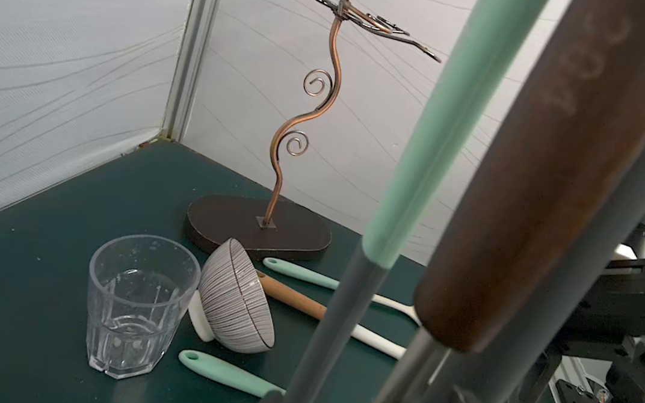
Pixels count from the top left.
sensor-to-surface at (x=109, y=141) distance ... 0.625m
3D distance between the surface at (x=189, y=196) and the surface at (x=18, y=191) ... 0.189m
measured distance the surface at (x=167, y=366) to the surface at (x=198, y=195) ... 0.282m
